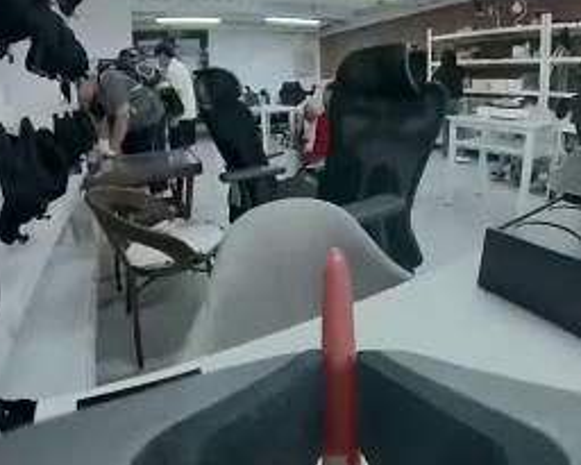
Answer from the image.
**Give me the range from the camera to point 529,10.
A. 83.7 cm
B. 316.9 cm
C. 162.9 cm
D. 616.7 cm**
B

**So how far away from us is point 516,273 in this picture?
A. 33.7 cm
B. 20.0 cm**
A

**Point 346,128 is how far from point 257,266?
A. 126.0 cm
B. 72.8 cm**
B

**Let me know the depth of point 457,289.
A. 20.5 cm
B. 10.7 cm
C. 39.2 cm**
C

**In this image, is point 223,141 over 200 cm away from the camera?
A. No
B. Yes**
A

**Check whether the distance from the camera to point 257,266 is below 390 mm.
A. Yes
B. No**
B

